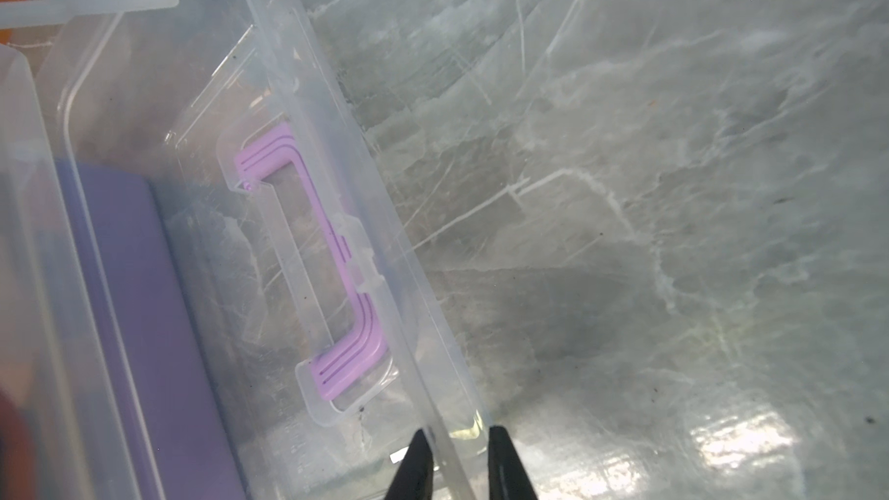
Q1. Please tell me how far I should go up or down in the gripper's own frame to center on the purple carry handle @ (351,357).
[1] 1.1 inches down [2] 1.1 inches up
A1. [1]

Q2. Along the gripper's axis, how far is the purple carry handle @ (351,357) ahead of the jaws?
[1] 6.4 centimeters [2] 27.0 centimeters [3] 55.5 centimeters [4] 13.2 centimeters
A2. [1]

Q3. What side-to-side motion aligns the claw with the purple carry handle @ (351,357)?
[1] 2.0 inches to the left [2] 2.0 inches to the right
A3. [1]

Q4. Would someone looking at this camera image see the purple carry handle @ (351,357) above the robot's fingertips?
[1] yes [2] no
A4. [1]

